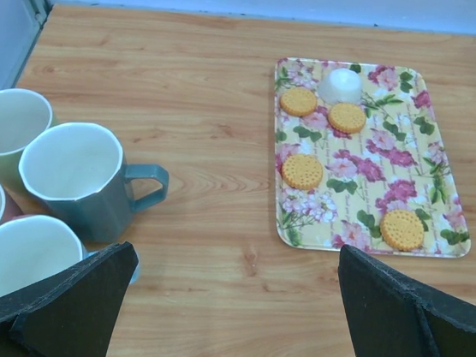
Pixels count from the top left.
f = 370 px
Query: To centre the white cake in view, should the wrist camera pan left or right?
Result: Right
Query: From the camera's perspective, should a hand pushing the white cake sideways toward the gripper start on its right or left side?
Result: Right
